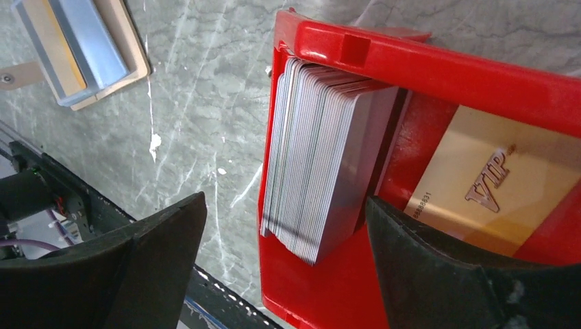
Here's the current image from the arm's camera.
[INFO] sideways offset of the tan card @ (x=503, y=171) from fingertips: 9cm to the right
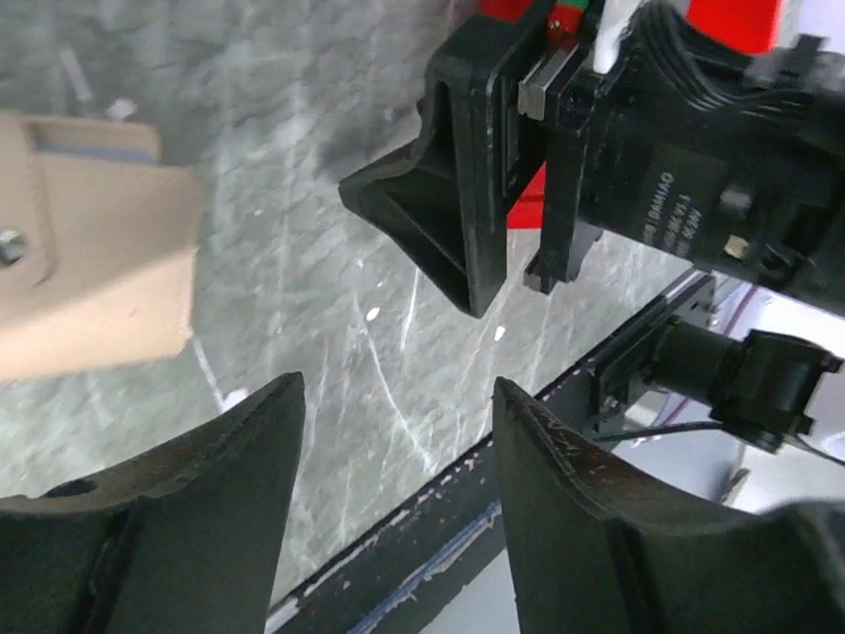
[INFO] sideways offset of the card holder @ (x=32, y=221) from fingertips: 10cm to the left
